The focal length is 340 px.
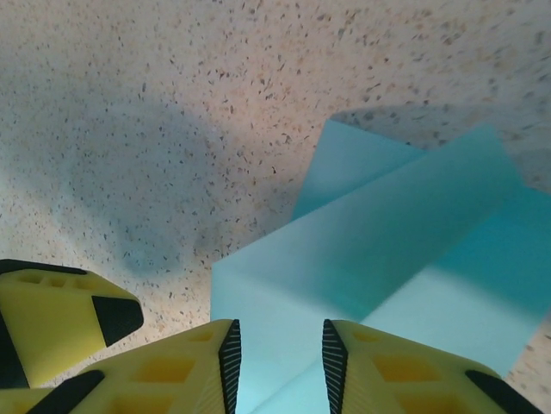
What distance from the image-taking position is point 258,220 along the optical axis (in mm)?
161

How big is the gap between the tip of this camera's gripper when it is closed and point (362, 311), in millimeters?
29

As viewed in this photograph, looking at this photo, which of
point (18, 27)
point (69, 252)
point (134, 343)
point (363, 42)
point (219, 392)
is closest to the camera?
point (219, 392)

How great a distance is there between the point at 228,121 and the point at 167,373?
124 mm

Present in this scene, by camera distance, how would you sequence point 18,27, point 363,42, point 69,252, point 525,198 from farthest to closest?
point 18,27 → point 69,252 → point 363,42 → point 525,198

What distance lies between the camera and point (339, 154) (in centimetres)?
13.7

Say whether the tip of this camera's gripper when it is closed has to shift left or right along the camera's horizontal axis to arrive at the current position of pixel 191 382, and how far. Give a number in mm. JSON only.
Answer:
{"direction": "left", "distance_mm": 16}

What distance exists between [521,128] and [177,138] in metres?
0.157

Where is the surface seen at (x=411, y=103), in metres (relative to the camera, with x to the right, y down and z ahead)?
(0.049, -0.039, 0.121)

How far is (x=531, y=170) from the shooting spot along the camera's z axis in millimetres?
103

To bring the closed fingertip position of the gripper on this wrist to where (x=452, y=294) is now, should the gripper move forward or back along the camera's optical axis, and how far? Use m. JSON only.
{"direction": "forward", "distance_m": 0.022}

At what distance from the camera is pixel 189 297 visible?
0.623 feet

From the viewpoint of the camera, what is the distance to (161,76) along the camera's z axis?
0.192 meters

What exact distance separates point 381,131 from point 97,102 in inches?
7.71

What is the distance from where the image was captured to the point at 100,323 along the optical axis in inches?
6.33

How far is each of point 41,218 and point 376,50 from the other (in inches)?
11.53

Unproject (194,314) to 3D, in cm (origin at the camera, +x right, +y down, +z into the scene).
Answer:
(-4.6, 5.8, 18.9)

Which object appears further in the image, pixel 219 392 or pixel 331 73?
pixel 331 73

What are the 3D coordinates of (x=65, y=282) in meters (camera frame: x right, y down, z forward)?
(-0.103, 0.035, 0.162)

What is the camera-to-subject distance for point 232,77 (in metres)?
0.164

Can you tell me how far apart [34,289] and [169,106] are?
0.113 m

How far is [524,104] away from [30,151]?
0.344 metres

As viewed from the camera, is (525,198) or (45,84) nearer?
(525,198)

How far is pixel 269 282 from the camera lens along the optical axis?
12.3 centimetres

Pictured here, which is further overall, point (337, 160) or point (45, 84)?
point (45, 84)

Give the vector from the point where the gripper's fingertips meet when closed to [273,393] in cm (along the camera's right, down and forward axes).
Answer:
(-0.3, 4.7, 5.7)

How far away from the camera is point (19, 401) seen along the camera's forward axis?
95mm
